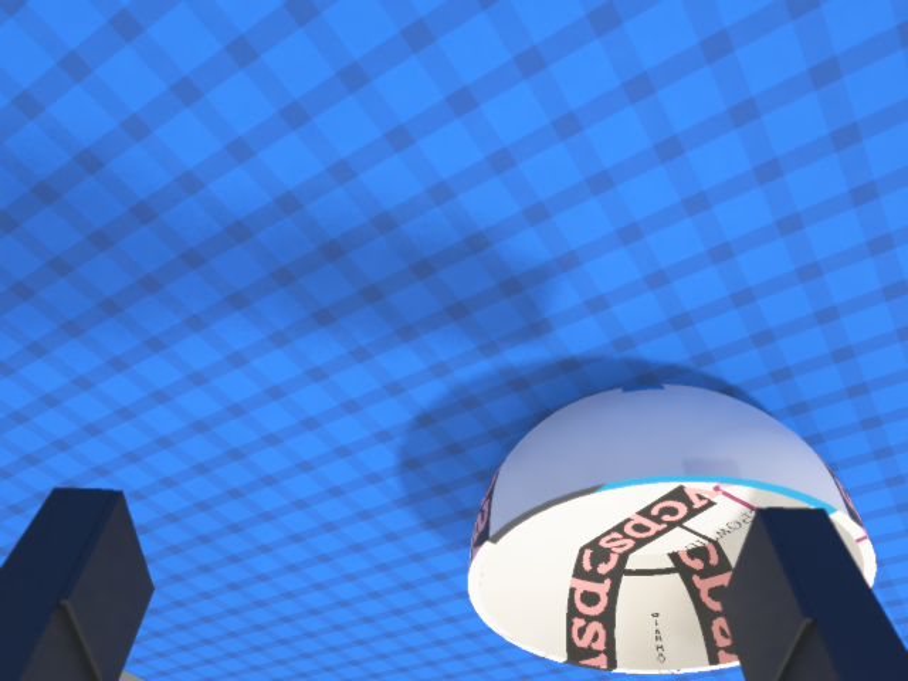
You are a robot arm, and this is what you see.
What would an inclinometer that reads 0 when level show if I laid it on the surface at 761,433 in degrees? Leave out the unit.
78
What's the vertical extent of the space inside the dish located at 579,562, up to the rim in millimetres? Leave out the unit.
30
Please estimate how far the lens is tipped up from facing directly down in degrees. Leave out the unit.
44
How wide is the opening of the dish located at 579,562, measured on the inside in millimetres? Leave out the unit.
87
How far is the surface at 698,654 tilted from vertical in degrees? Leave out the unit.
1
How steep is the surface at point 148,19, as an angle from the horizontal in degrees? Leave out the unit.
0
